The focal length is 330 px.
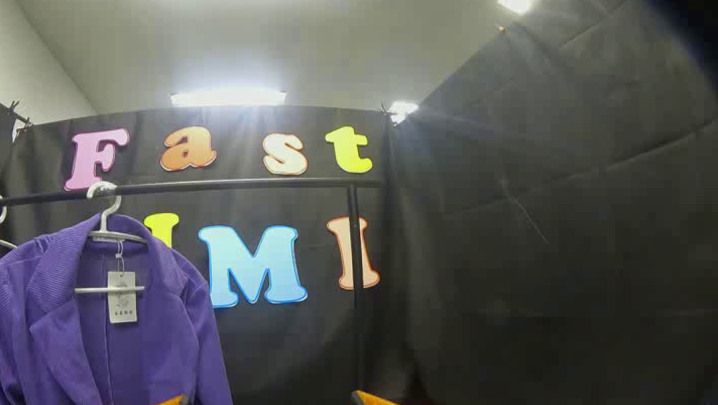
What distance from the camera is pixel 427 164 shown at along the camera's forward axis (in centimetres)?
123.4

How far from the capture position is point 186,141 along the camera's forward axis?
3.889 ft

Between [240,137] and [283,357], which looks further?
[240,137]

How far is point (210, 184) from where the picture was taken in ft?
1.549

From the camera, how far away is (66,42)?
4.709 ft

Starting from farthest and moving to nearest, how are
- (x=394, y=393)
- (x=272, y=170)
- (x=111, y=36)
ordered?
(x=111, y=36)
(x=272, y=170)
(x=394, y=393)

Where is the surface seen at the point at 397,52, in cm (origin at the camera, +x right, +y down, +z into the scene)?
(42.2, -147.8, 255.9)

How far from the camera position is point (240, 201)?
111.5cm

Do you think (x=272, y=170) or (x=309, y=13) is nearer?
(x=272, y=170)

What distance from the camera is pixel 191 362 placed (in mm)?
413

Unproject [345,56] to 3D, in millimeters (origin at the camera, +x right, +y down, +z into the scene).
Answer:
(-30, -1433, 2564)

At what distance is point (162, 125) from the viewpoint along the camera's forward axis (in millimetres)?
1185

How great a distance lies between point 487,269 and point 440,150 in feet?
1.686

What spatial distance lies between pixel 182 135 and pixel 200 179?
27.0 cm

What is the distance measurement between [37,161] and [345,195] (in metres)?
1.353

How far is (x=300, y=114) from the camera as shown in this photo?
1.443 metres

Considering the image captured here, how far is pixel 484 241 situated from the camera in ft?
2.991

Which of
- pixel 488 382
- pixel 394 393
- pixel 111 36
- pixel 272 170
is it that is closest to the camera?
pixel 488 382

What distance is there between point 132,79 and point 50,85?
2.483 ft

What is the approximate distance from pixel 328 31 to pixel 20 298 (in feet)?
8.649

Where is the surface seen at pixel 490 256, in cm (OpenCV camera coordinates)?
(38.9, 15.5, 88.1)

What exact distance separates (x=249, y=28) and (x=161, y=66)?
2.766 ft
